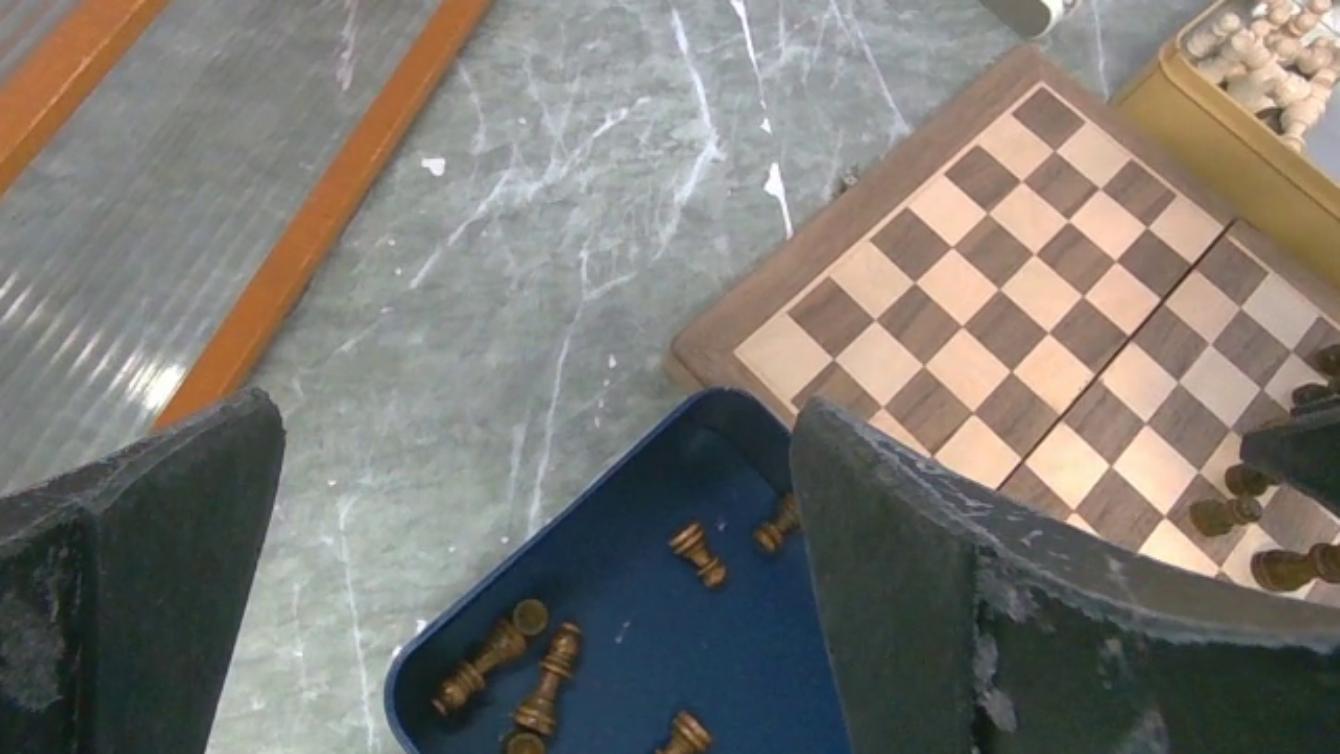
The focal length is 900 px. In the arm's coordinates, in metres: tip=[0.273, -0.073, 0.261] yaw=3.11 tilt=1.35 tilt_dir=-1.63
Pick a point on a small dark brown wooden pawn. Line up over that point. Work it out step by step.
Small dark brown wooden pawn: pixel (691, 740)
Where the gripper would land: (488, 598)
Gap right in the picture: about 0.082 m
Gap up in the picture: about -0.046 m
Picture right, in the arm's axes = (cos(yaw), sin(yaw)) = (cos(3.11), sin(3.11)) = (-1.000, 0.032)
Picture up, in the arm's axes = (-sin(yaw), cos(yaw)) = (-0.032, -1.000)
Move = gap right * picture right + gap up * picture up = 0.082 * (-1.000, 0.032) + (-0.046) * (-0.032, -1.000) = (-0.081, 0.049) m
New position = tip + move = (0.273, -0.073) + (-0.081, 0.049) = (0.192, -0.024) m
Length of the move = sqrt((-0.081)^2 + 0.049^2) = 0.095 m
Lined up before the move (within 0.02 m)? 0.095 >= 0.02, so no
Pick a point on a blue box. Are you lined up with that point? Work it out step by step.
Blue box: pixel (704, 650)
Where the gripper would land: (488, 598)
Gap right in the picture: about 0.091 m
Gap up in the picture: about -0.012 m
Picture right, in the arm's axes = (cos(yaw), sin(yaw)) = (cos(3.11), sin(3.11)) = (-1.000, 0.032)
Picture up, in the arm's axes = (-sin(yaw), cos(yaw)) = (-0.032, -1.000)
Move = gap right * picture right + gap up * picture up = 0.091 * (-1.000, 0.032) + (-0.012) * (-0.032, -1.000) = (-0.091, 0.015) m
New position = tip + move = (0.273, -0.073) + (-0.091, 0.015) = (0.182, -0.058) m
Length of the move = sqrt((-0.091)^2 + 0.015^2) = 0.092 m
Lined up (within 0.02 m)? 0.092 >= 0.02, so no
